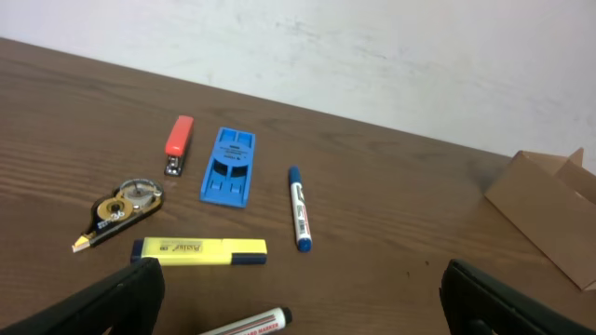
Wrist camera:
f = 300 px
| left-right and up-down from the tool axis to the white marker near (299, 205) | 0.1 centimeters to the left, 12.3 centimeters down |
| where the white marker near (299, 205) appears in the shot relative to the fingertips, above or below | above |
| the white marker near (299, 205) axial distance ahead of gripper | 22.9 centimeters |
